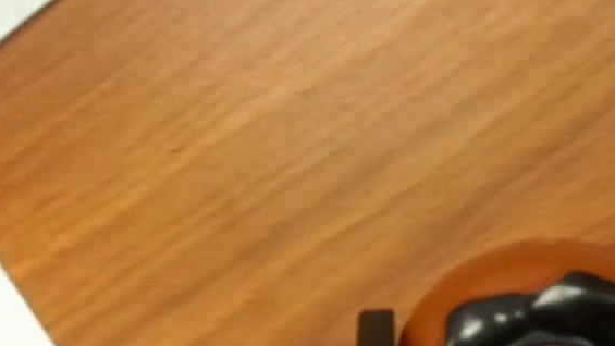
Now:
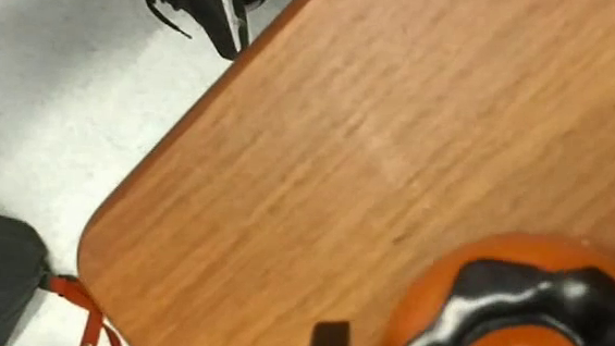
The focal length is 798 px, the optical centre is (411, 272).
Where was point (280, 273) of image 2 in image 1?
[82, 162]
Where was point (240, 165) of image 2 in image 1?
[59, 74]
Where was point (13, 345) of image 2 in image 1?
out of view
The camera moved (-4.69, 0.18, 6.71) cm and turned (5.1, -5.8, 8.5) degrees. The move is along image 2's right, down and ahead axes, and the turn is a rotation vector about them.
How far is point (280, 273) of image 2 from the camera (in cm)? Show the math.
Match in image 1: (82, 162)
Lens distortion: small
Corrected for the turn = (82, 162) rotated by (-5.1, 5.8, -8.5) degrees = (168, 278)
Parallax in x = 168 - 280 = -112 px
Pixels from centre = 168 - 411 = -243 px
Depth = (focal length * move right - pixels from centre * move ahead) / parallax = (798 * (-4.69) - (-243) * 6.71) / (-112) = (-3742.62 - (-1630.53)) / (-112) = -2112.09 / (-112) = 18.9 cm
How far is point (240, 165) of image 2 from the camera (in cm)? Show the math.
Match in image 1: (59, 74)
Lens distortion: small
Corrected for the turn = (59, 74) rotated by (-5.1, 5.8, -8.5) degrees = (137, 199)
Parallax in x = 137 - 240 = -103 px
Pixels from centre = 137 - 411 = -274 px
Depth = (focal length * move right - pixels from centre * move ahead) / parallax = (798 * (-4.69) - (-274) * 6.71) / (-103) = (-3742.62 - (-1838.54)) / (-103) = -1904.08 / (-103) = 18.5 cm
